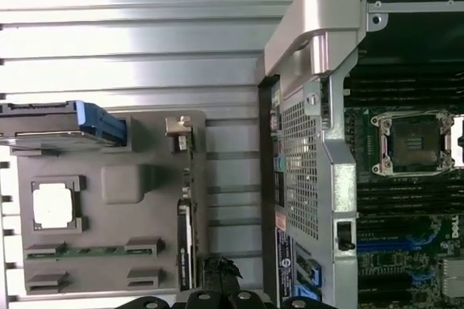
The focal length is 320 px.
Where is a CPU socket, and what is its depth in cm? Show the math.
Position in the image: (420, 141)
Endpoints: (416, 112), (417, 176)
Size in pixels = √((417 − 416)² + (176 − 112)²) = 64 px
Real size ≈ 7.4 cm
Distance = focal length × real size ÷ size in pixels = 320 × 7.4 ÷ 64 = 37.0 cm
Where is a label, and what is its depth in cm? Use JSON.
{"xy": [283, 252], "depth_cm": 36.7}
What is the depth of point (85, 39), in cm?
37.0
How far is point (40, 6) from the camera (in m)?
0.368
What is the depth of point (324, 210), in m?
0.225
